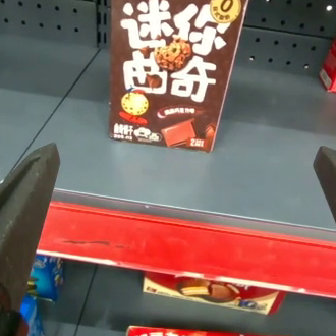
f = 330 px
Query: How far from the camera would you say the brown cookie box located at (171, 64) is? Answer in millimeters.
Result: 247 mm
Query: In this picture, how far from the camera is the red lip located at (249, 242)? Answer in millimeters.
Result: 232 mm
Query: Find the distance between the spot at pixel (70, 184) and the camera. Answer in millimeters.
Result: 241 mm
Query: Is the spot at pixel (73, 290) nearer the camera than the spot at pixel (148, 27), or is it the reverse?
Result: the spot at pixel (148, 27)
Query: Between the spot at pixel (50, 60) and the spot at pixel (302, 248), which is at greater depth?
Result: the spot at pixel (50, 60)
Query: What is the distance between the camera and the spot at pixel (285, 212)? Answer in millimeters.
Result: 243 mm
